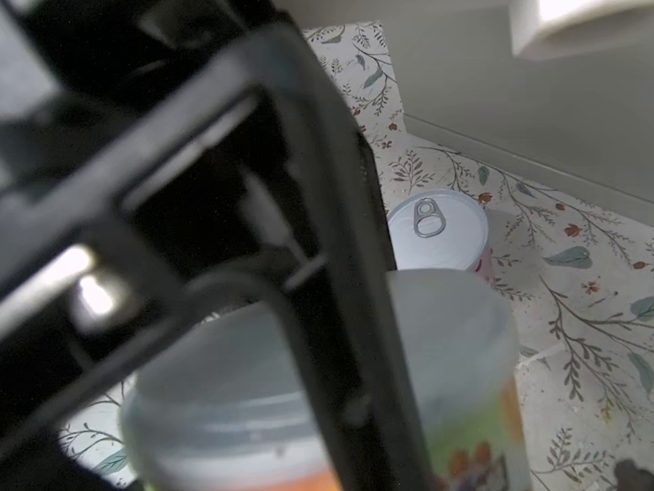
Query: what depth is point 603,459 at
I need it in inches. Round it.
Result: It's about 9in away.
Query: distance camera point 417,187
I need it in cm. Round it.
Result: Close to 41cm.
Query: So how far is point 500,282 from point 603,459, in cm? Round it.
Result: Around 13cm, point to point.
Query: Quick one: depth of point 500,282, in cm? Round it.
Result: It's 32cm away.
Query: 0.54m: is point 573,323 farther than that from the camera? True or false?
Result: False
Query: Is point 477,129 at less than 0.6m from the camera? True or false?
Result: True
